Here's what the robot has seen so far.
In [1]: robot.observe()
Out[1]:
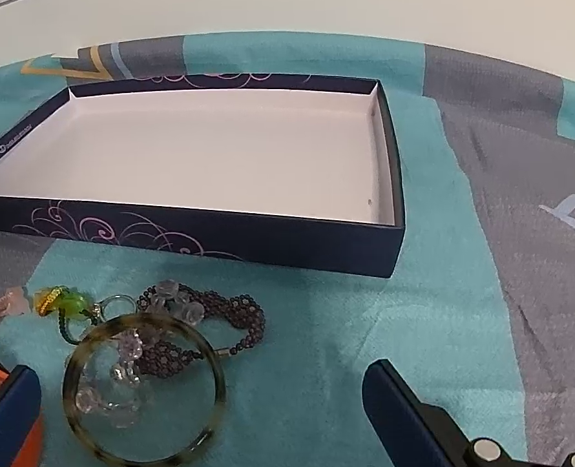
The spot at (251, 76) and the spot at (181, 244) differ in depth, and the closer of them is the spot at (181, 244).
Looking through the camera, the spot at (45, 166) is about 27.1 cm away.
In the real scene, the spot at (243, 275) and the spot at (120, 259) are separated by 6.8 cm, point to point.
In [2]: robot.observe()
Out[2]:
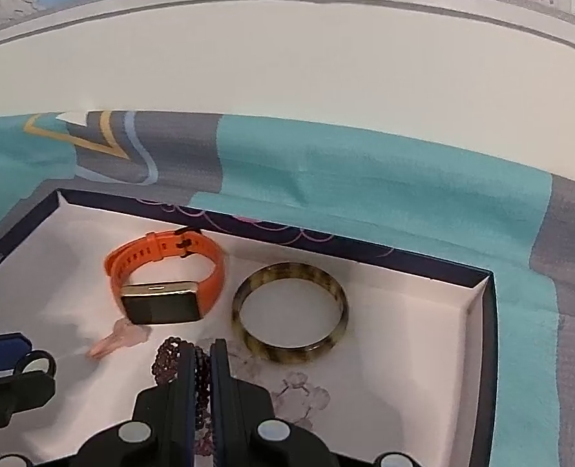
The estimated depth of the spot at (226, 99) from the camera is 29.8 cm.
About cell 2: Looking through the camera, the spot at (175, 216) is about 23.9 cm away.
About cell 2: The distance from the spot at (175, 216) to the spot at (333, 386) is 13.9 cm.
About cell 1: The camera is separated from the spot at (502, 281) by 18.7 cm.
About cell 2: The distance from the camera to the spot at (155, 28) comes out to 27.4 cm.
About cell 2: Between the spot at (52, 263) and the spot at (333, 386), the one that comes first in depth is the spot at (333, 386).
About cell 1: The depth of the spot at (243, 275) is 19.0 cm.
